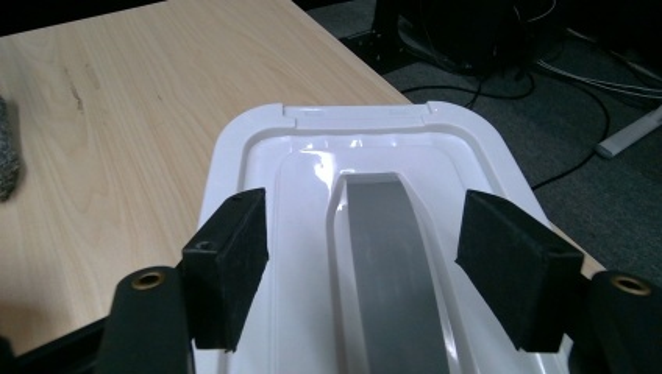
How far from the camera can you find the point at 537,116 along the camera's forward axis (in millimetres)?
1485

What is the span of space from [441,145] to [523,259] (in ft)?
0.506

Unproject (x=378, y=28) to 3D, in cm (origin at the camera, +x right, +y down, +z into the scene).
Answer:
(22.6, -74.8, 159.6)

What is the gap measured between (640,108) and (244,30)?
188.1 cm

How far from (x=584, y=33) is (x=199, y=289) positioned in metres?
2.469

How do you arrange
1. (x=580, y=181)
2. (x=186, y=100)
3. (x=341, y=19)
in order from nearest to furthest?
(x=186, y=100), (x=580, y=181), (x=341, y=19)

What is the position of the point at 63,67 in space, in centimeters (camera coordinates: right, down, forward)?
(-33.9, -15.2, 42.7)

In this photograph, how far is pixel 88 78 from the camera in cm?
41.8

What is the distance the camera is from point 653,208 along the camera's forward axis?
1.224 m

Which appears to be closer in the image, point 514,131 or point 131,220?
point 131,220

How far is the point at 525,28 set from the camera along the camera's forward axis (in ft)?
5.028

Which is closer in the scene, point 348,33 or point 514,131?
point 514,131

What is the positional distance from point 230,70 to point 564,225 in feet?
3.988

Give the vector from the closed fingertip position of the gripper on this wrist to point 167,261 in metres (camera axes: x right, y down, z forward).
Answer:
(-0.146, 0.056, 0.172)

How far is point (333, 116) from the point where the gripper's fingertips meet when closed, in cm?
10.9

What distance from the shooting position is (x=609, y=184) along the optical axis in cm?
127.5

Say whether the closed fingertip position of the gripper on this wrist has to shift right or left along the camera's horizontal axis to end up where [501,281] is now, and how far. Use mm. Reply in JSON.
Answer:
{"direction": "right", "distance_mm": 33}

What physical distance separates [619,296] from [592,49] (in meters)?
2.374

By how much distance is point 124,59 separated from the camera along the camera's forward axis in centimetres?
44.2

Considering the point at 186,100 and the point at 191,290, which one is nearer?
the point at 191,290

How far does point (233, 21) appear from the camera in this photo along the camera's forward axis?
1.684ft

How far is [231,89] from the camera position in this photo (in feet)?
1.374

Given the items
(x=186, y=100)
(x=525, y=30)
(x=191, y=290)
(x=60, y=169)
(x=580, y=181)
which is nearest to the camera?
(x=191, y=290)

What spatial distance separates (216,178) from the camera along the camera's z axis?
0.173 meters

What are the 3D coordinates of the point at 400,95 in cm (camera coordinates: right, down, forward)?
(8.8, -11.6, 42.9)

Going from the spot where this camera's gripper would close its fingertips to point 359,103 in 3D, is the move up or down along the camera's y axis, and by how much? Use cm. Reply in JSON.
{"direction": "up", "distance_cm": 10.9}

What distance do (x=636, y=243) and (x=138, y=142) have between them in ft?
4.827
